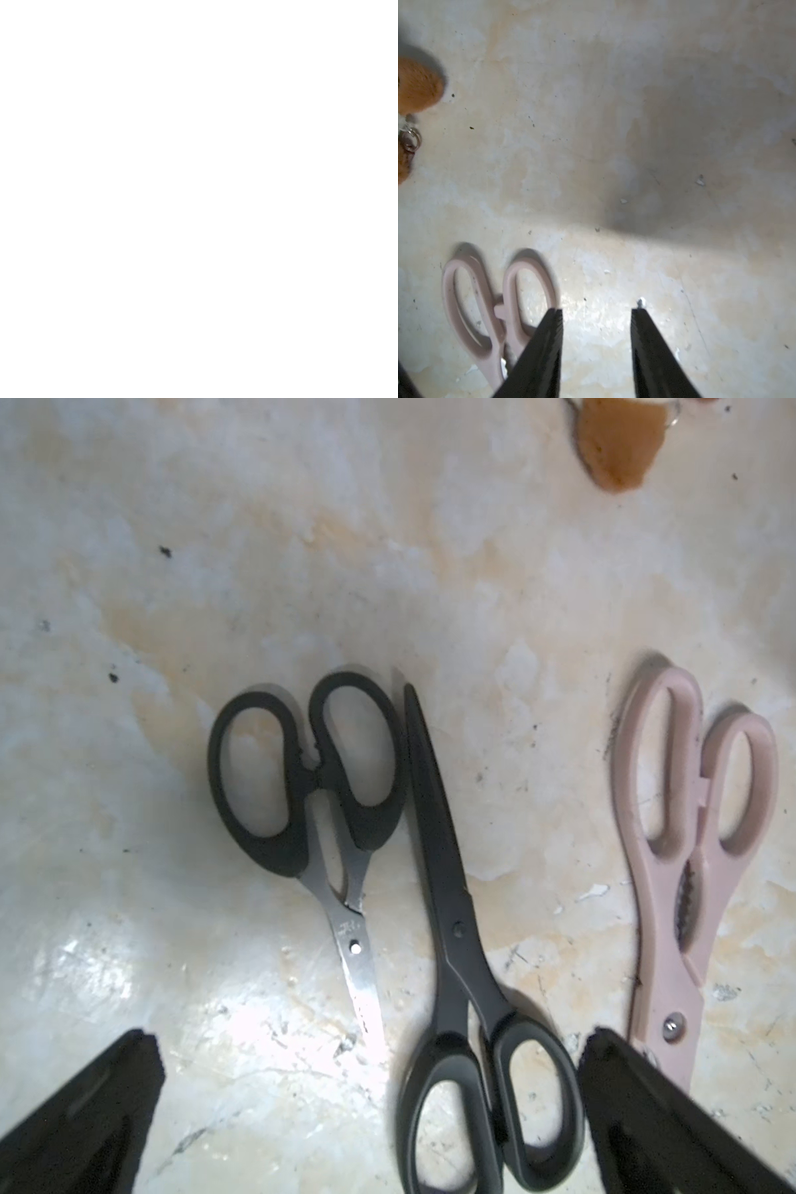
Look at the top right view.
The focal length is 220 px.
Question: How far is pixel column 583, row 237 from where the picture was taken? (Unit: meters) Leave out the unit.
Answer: 0.14

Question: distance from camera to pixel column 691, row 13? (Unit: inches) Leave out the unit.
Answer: 5

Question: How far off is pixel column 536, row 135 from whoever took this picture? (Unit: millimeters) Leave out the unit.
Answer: 135

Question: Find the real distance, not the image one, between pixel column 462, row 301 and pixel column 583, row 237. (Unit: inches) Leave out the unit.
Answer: 4

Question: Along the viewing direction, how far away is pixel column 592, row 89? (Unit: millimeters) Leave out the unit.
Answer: 129

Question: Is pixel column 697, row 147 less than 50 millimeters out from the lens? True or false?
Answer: false

